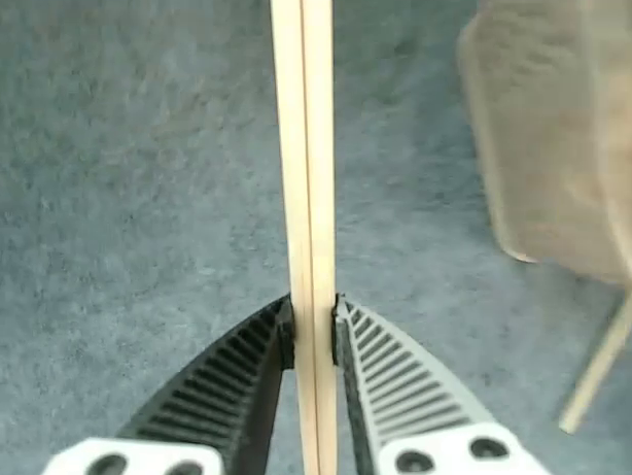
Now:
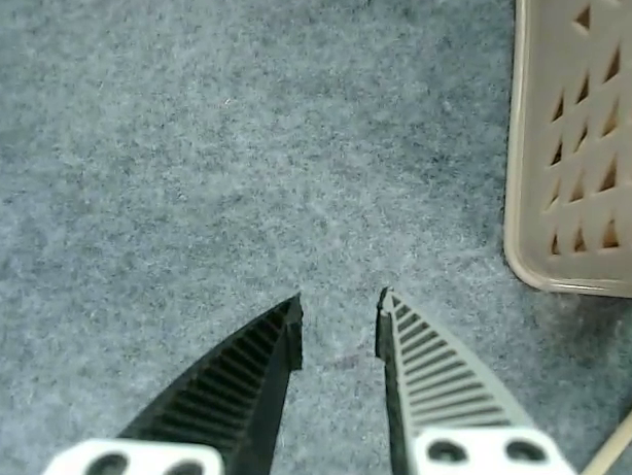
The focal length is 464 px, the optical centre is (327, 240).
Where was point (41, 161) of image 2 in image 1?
[192, 272]
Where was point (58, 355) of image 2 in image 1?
hidden
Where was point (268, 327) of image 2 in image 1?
on the gripper
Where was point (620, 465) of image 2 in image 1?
[616, 362]
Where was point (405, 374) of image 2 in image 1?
on the gripper
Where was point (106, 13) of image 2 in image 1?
[196, 167]
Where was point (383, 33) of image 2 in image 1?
[375, 118]
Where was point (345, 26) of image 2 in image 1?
[350, 123]
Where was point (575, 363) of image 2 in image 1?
[568, 304]
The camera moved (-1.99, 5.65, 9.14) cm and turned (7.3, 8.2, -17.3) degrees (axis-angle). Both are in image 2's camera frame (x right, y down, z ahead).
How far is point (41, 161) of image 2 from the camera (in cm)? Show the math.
Same point in image 1: (192, 272)
Lens distortion: small
Without the rotation = (192, 272) rotated by (-7.3, -8.2, 17.3) degrees = (102, 280)
Disparity in y = 280 - 161 = 119 px
Pixels from centre = 280 - 240 = 40 px
Depth = (focal length * move down - pixels from centre * move ahead) / disparity = (464 * 5.65 - 40 * 9.14) / 119 = (2621.6 - 365.6) / 119 = 2256 / 119 = 19.0 cm
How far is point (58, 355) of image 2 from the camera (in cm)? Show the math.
Same point in image 1: hidden, so can't triangulate
Depth by eye ≈ 18.2 cm
